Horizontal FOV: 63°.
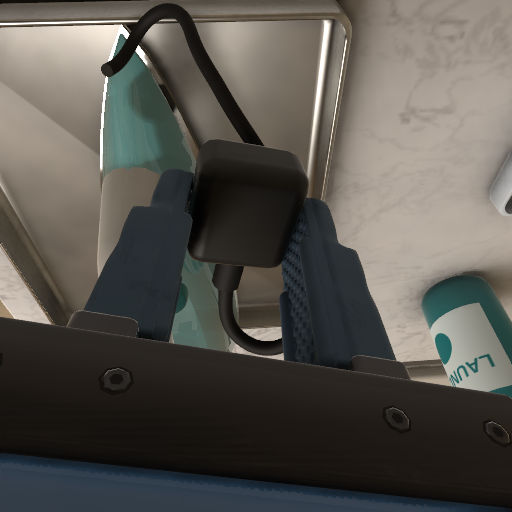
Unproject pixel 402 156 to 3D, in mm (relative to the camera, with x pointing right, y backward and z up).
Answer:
(114, -323, 77)

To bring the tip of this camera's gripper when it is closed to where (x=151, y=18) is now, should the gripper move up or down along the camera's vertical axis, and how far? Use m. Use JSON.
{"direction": "up", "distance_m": 0.101}

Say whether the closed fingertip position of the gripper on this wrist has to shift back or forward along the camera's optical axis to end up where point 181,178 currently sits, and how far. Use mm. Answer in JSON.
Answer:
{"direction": "back", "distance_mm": 18}

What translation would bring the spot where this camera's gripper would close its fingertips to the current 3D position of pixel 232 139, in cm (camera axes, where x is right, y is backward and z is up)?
(-1.1, -14.3, 6.9)

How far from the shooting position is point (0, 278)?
0.39m

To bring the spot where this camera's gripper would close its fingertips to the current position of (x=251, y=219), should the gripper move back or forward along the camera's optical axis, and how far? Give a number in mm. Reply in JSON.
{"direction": "back", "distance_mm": 19}

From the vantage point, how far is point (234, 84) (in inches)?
10.48

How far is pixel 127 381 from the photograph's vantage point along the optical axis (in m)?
0.06

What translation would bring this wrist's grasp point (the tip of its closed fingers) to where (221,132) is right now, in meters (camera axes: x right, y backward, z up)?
(-0.018, -0.138, 0.072)

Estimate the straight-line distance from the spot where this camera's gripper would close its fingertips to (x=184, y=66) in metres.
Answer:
0.15

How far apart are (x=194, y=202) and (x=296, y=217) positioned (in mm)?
34

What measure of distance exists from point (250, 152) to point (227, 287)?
0.05m

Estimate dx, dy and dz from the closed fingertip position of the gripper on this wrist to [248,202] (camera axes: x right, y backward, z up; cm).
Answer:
(0.3, 2.3, 0.3)

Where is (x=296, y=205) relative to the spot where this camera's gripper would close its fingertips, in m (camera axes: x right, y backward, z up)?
(0.019, 0.020, 0.002)

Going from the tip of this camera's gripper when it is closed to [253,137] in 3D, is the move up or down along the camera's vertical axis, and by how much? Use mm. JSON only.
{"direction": "up", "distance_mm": 32}

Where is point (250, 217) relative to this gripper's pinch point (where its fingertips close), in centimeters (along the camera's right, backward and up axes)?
(0.4, 2.0, -0.2)

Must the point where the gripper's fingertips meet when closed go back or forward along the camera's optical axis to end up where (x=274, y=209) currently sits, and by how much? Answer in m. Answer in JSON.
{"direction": "back", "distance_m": 0.020}

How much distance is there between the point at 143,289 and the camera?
0.09 metres

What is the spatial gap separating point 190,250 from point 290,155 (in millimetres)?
46

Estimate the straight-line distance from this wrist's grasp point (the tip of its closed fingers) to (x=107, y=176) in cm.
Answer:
11.3
